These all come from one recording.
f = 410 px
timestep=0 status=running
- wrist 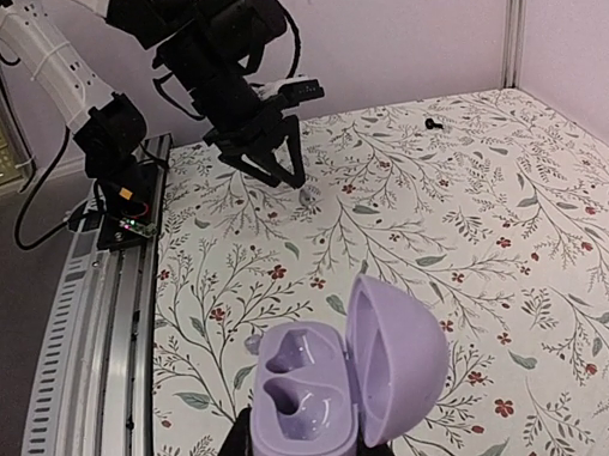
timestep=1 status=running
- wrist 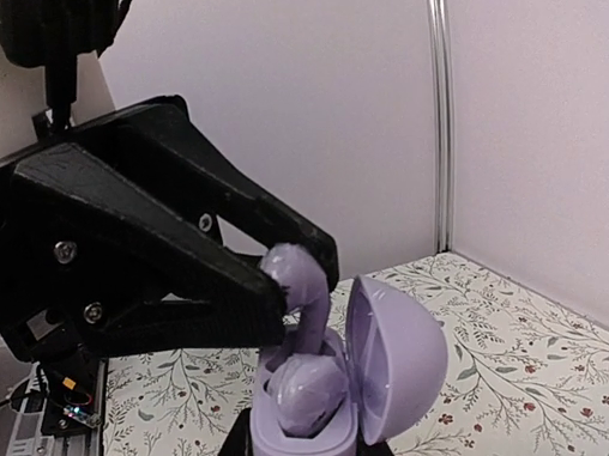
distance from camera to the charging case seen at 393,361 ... 2.6 inches
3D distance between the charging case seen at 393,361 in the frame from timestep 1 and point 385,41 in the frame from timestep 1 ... 31.5 inches
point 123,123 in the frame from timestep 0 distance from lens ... 18.0 inches
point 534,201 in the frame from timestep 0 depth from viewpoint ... 18.1 inches
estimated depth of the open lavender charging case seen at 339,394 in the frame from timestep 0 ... 2.9 inches
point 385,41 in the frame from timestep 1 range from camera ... 29.4 inches
